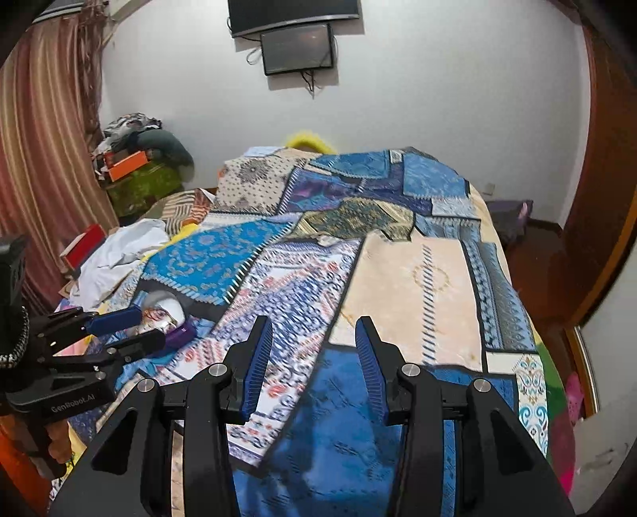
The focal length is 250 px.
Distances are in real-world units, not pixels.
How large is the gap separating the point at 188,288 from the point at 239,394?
1.113 ft

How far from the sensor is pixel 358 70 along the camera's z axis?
3.404ft

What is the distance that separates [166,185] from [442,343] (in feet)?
6.090

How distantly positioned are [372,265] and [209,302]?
23.6 centimetres

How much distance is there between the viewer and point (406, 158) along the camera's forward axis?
0.711 m

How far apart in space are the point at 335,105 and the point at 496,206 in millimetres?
1147

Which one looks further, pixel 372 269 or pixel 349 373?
pixel 372 269

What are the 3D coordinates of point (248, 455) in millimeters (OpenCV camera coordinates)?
(-44, 135, 130)

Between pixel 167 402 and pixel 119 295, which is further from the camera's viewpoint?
pixel 119 295

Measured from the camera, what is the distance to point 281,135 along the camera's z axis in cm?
139.9

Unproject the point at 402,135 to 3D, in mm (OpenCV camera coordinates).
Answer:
(546, -759, 1248)

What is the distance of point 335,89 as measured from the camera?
3.756 feet

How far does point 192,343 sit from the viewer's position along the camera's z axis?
28.4cm

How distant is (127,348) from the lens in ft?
0.421

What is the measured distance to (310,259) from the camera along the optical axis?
36.3 cm

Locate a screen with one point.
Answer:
(299, 48)

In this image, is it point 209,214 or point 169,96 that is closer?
point 209,214

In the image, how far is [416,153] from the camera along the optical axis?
0.716m

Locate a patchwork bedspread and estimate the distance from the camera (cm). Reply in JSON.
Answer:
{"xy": [398, 271], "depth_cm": 31.8}
